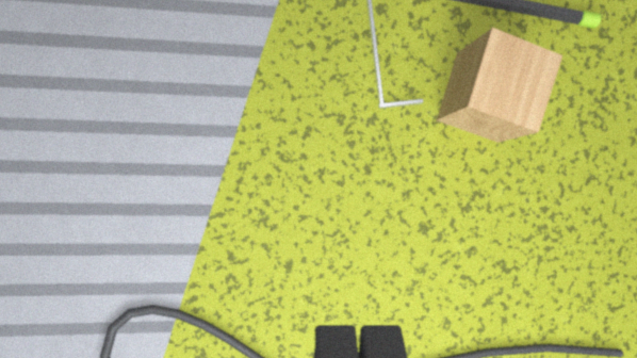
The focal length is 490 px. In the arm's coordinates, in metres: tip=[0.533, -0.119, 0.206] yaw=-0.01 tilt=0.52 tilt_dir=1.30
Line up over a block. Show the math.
Block: pixel (500, 86)
Where the gripper would land: (285, 264)
Offset right in the picture ≈ 0.108 m
Offset up in the picture ≈ 0.095 m
Picture right, in the arm's axes = (cos(yaw), sin(yaw)) = (cos(-0.01), sin(-0.01)) = (1.000, -0.010)
Picture up, in the arm's axes = (-sin(yaw), cos(yaw)) = (0.010, 1.000)
Move = offset right × picture right + offset up × picture up = 0.108 × (1.000, -0.010) + 0.095 × (0.010, 1.000) = (0.109, 0.094) m
New position = tip + move = (0.533, -0.119) + (0.109, 0.094) = (0.642, -0.025) m
Length of the move = √(0.109² + 0.094²) = 0.144 m
Lined up already (within 0.02 m)? 0.144 ≥ 0.02, so no
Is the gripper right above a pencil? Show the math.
Pencil: pixel (509, 3)
Where the gripper would land: (285, 264)
Offset right in the picture ≈ 0.130 m
Offset up in the picture ≈ 0.151 m
Picture right, in the arm's axes = (cos(yaw), sin(yaw)) = (cos(-0.01), sin(-0.01)) = (1.000, -0.010)
Picture up, in the arm's axes = (-sin(yaw), cos(yaw)) = (0.010, 1.000)
Move = offset right × picture right + offset up × picture up = 0.130 × (1.000, -0.010) + 0.151 × (0.010, 1.000) = (0.132, 0.150) m
New position = tip + move = (0.533, -0.119) + (0.132, 0.150) = (0.665, 0.031) m
Length of the move = √(0.132² + 0.150²) = 0.200 m
Lined up (within 0.02 m)? 0.200 ≥ 0.02, so no
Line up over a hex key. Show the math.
Hex key: pixel (376, 60)
Where the gripper would land: (285, 264)
Offset right in the picture ≈ 0.053 m
Offset up in the picture ≈ 0.118 m
Picture right, in the arm's axes = (cos(yaw), sin(yaw)) = (cos(-0.01), sin(-0.01)) = (1.000, -0.010)
Picture up, in the arm's axes = (-sin(yaw), cos(yaw)) = (0.010, 1.000)
Move = offset right × picture right + offset up × picture up = 0.053 × (1.000, -0.010) + 0.118 × (0.010, 1.000) = (0.054, 0.117) m
New position = tip + move = (0.533, -0.119) + (0.054, 0.117) = (0.587, -0.002) m
Length of the move = √(0.054² + 0.117²) = 0.129 m
Lined up already (within 0.02 m)? 0.129 ≥ 0.02, so no
